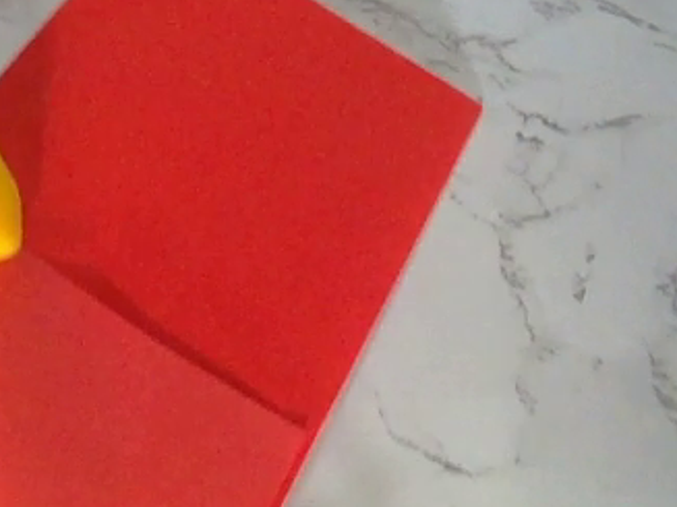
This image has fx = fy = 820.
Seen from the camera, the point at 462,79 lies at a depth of 226 millimeters.
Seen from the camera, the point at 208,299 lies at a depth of 173 millimeters.
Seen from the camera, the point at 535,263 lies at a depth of 194 millimeters.
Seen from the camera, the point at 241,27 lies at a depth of 196 millimeters.
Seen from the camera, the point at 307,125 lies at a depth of 196 millimeters.
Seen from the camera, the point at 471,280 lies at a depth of 193 millimeters.
